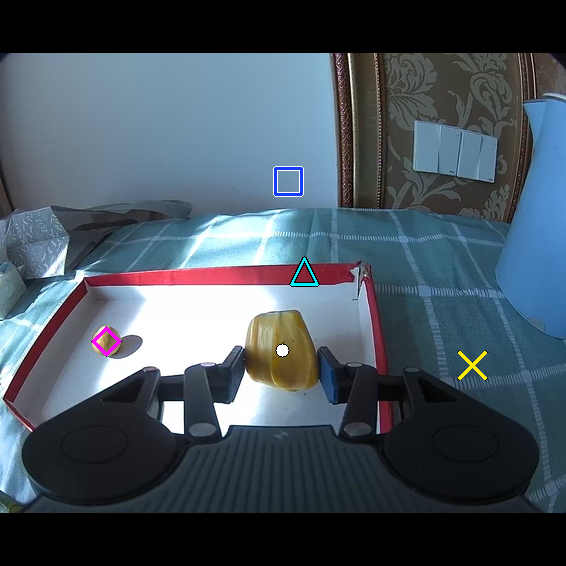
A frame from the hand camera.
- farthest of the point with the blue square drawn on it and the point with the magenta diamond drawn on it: The point with the blue square drawn on it
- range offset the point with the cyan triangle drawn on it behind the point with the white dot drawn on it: 10 cm
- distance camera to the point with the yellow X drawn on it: 16 cm
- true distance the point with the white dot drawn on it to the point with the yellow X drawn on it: 16 cm
